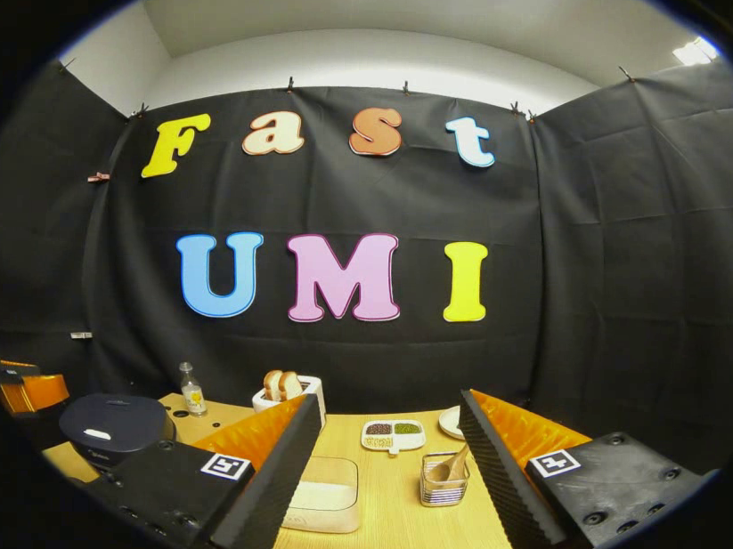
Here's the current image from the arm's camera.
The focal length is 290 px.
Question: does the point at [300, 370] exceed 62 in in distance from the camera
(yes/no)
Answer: no

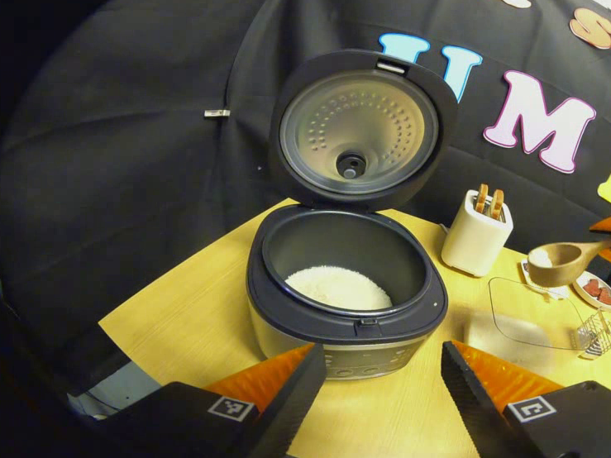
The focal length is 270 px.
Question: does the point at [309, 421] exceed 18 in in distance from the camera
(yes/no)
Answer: no

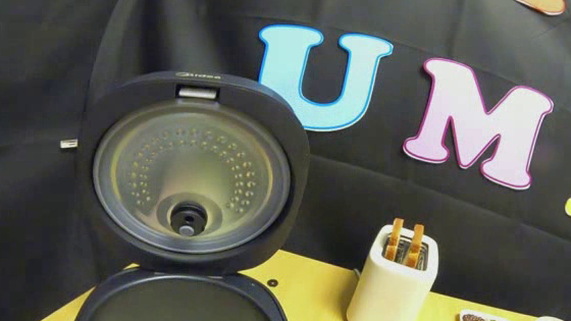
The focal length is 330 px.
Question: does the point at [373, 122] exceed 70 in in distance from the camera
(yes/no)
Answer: no

